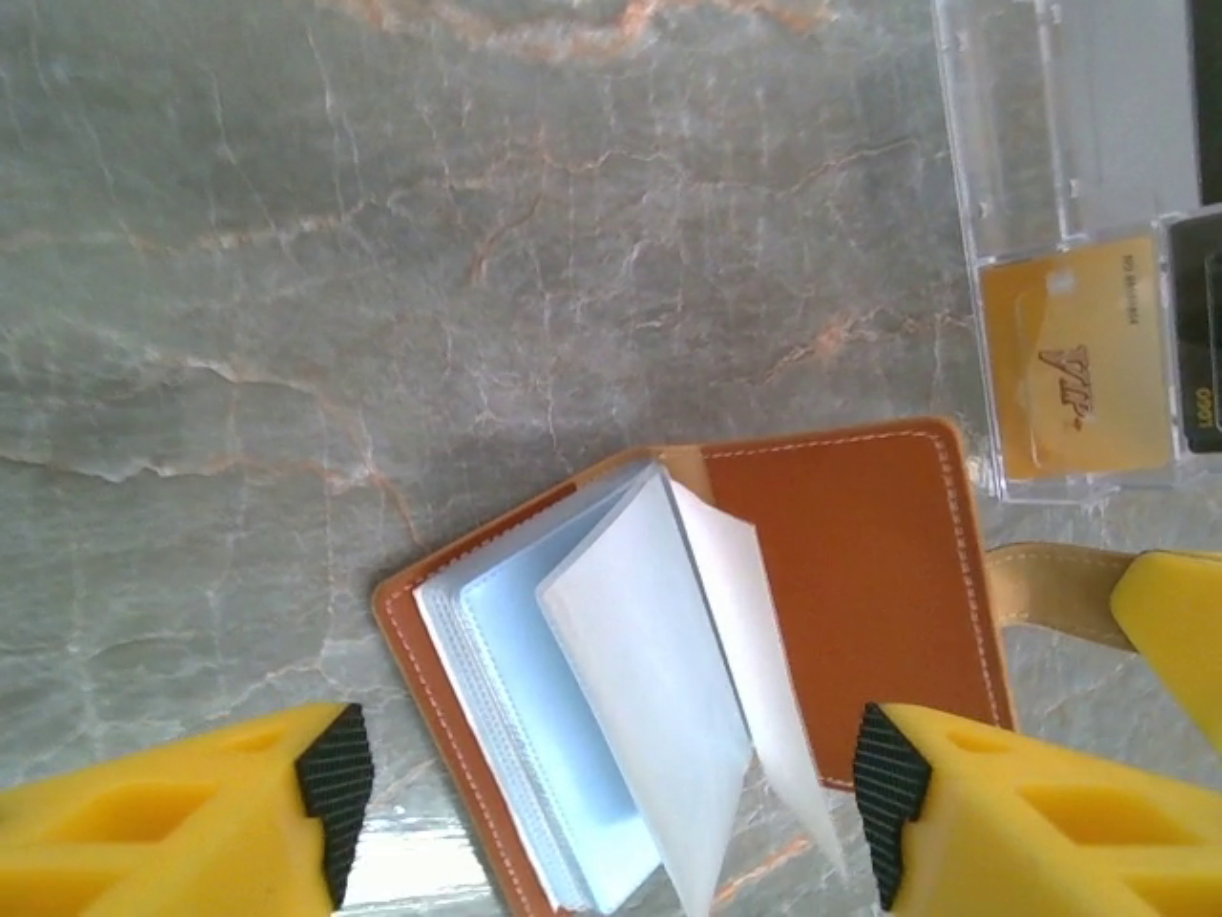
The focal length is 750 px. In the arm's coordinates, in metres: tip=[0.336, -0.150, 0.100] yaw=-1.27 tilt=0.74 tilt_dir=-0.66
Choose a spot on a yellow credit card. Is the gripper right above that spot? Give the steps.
Yellow credit card: at (1077, 354)
Spot straight below the gripper: (376, 603)
Error right in the image ≈ 0.259 m
Error up in the image ≈ 0.060 m
Image right, in the arm's axes = (cos(yaw), sin(yaw)) = (cos(-1.27), sin(-1.27)) = (0.296, -0.955)
Image up, in the arm's axes = (-sin(yaw), cos(yaw)) = (0.955, 0.296)
Move = error right · image right + error up · image up = 0.259 · (0.296, -0.955) + 0.060 · (0.955, 0.296) = (0.134, -0.230) m
Target = tip + move = (0.336, -0.150) + (0.134, -0.230) = (0.470, -0.380) m
Length of the move = √(0.134² + (-0.230)²) = 0.266 m
Lined up (within 0.02 m)? 0.266 ≥ 0.02, so no
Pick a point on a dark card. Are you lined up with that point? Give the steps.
Dark card: at (1200, 325)
Spot straight below the gripper: (376, 603)
Error right in the image ≈ 0.296 m
Error up in the image ≈ 0.070 m
Image right, in the arm's axes = (cos(yaw), sin(yaw)) = (cos(-1.27), sin(-1.27)) = (0.296, -0.955)
Image up, in the arm's axes = (-sin(yaw), cos(yaw)) = (0.955, 0.296)
Move = error right · image right + error up · image up = 0.296 · (0.296, -0.955) + 0.070 · (0.955, 0.296) = (0.154, -0.262) m
Target = tip + move = (0.336, -0.150) + (0.154, -0.262) = (0.490, -0.412) m
Length of the move = √(0.154² + (-0.262)²) = 0.304 m
Lined up (within 0.02 m)? 0.304 ≥ 0.02, so no
